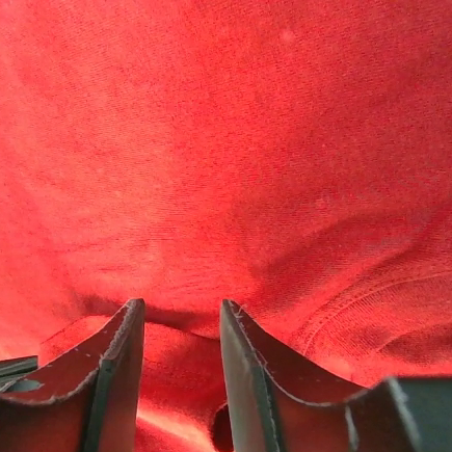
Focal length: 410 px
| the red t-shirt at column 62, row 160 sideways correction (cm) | left 5.0 |
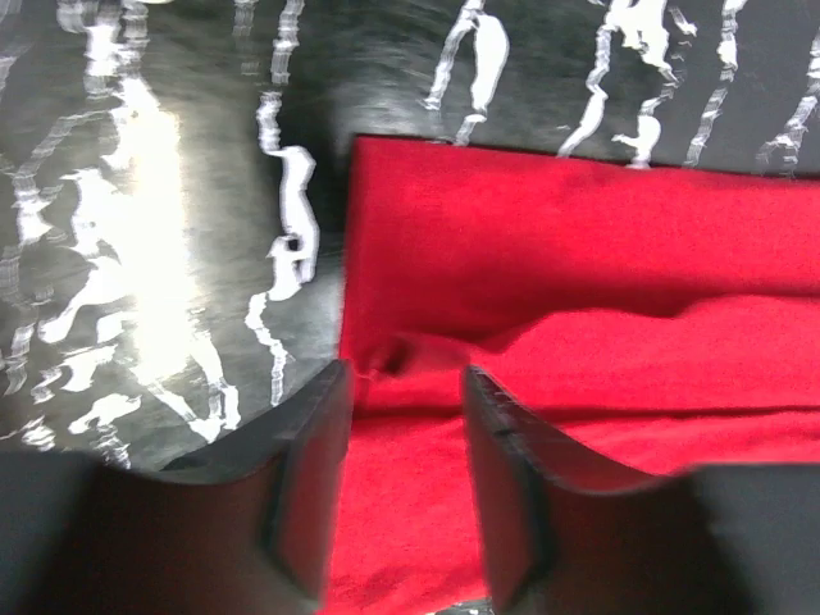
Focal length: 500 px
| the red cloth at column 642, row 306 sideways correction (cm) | right 10.0 |
